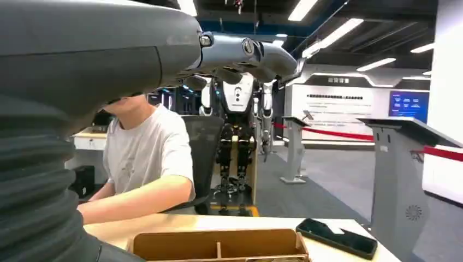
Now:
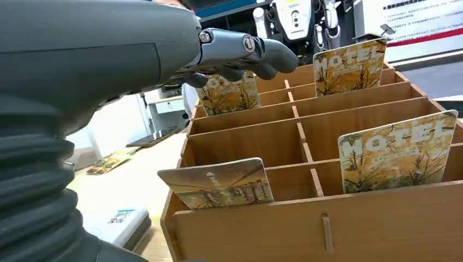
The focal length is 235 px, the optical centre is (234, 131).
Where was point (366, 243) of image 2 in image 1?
out of view
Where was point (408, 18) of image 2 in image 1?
[323, 108]
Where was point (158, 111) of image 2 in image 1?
[75, 147]
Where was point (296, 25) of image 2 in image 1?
[237, 100]
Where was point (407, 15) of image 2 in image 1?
[322, 105]
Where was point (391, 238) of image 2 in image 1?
out of view
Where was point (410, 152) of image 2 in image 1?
out of view
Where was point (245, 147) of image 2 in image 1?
out of view
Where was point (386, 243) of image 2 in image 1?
out of view
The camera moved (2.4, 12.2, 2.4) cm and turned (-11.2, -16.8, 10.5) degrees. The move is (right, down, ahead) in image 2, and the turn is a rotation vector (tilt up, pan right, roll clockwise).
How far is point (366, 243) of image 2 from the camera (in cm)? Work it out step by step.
Same point in image 1: out of view, so can't triangulate
Depth by eye ≈ 13.8 cm
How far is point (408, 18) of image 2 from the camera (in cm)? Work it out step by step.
Same point in image 1: (323, 108)
Lens distortion: small
Without the rotation = (323, 108) rotated by (11.2, 16.8, -10.5) degrees = (410, 24)
Shift in y = 24 - 18 = 6 px, too small to triangulate
Depth by eye ≈ 448.5 cm
